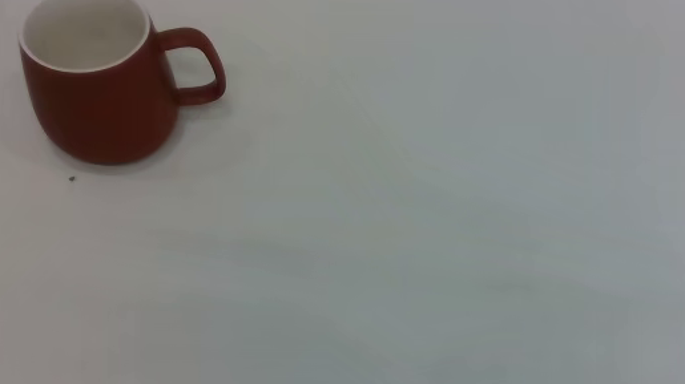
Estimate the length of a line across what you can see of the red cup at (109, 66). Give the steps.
Real size: about 10.2 cm
Edges: (40, 125), (156, 28)
Size in the image = sqrt((156 - 40)^2 + (125 - 28)^2) = 151 px
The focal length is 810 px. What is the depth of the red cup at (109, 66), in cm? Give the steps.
Depth = focal length * real size / size in the image = 810 * 10.2 / 151 = 54.7 cm
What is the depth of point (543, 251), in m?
0.559
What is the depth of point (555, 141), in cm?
61.1
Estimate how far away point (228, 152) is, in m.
0.583
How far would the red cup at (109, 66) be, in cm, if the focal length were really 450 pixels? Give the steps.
Depth = focal length * real size / size in the image = 450 * 10.2 / 151 = 30.4 cm
